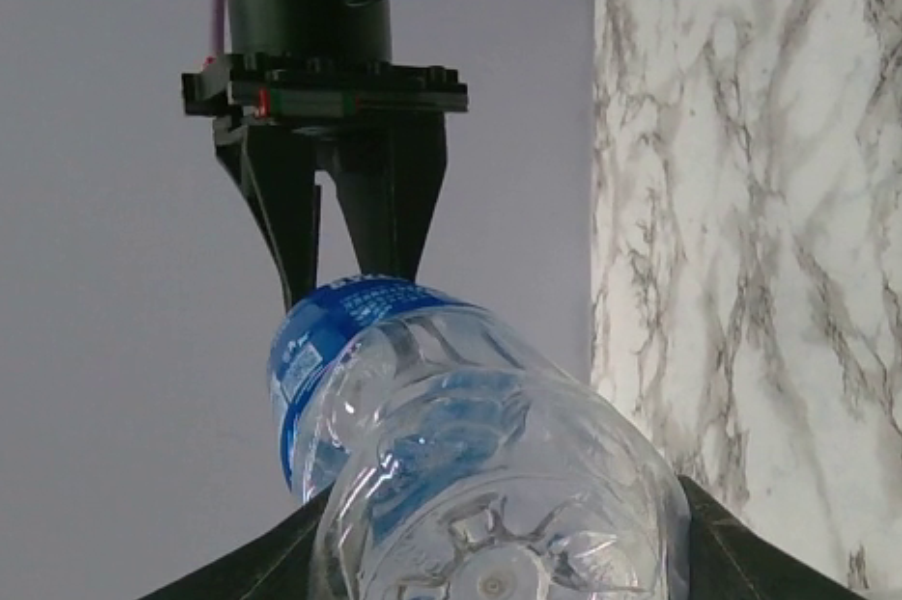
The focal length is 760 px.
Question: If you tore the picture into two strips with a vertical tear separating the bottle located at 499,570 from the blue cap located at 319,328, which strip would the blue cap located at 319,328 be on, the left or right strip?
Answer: Left.

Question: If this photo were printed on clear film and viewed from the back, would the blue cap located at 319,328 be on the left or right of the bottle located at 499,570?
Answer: Right.

